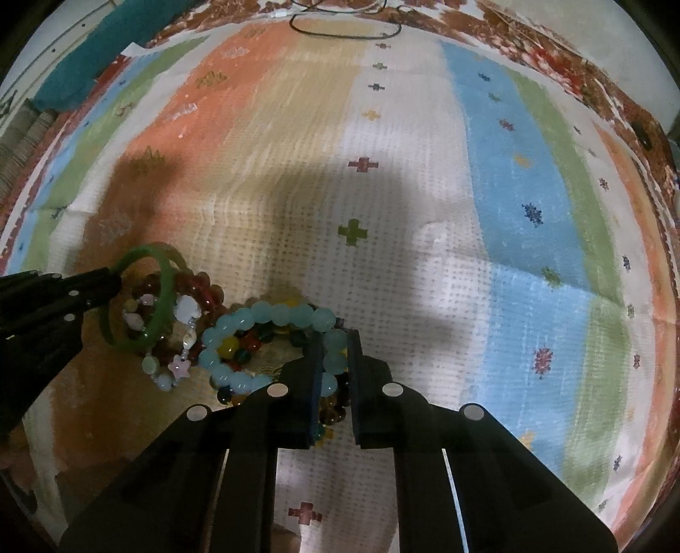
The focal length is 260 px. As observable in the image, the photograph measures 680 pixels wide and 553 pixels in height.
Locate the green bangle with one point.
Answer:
(163,293)

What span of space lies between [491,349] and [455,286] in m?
0.04

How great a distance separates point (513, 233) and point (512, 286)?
43mm

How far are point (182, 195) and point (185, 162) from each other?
0.04 m

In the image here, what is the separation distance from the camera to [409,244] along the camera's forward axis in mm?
146

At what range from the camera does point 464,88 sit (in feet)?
0.69

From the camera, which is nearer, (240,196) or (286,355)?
(286,355)

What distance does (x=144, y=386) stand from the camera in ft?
0.40

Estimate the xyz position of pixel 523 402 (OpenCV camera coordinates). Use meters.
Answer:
(0.117, 0.078, 0.122)

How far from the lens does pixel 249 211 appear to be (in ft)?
0.51

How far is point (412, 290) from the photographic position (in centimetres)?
13.9

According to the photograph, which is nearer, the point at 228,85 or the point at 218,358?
the point at 218,358

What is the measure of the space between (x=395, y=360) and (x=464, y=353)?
40mm

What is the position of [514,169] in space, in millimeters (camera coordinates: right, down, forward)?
(152, -94, 176)

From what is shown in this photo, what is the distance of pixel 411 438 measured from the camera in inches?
2.19

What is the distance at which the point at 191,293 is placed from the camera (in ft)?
0.45

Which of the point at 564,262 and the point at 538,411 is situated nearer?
the point at 538,411

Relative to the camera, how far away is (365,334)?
0.14 metres

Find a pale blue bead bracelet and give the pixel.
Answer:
(272, 314)
